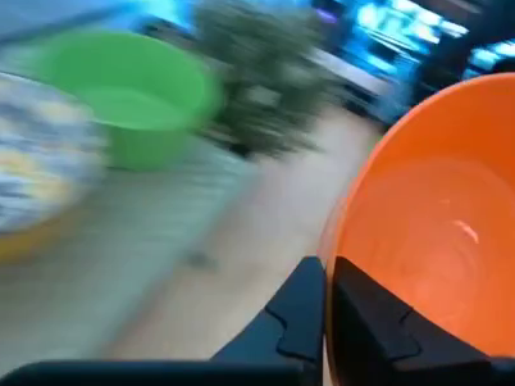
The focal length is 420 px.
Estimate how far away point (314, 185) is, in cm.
56.2
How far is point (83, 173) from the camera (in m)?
0.23
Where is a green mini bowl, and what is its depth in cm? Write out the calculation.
Position in the image: (147, 87)
Edges: (85, 31), (185, 146)
Apparent size = sqrt((185 - 85)**2 + (146 - 31)**2) = 152 px
Real size ~ 11.1 cm
Depth = focal length * real size / apparent size = 420 * 11.1 / 152 = 30.7 cm
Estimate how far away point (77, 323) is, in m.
0.20
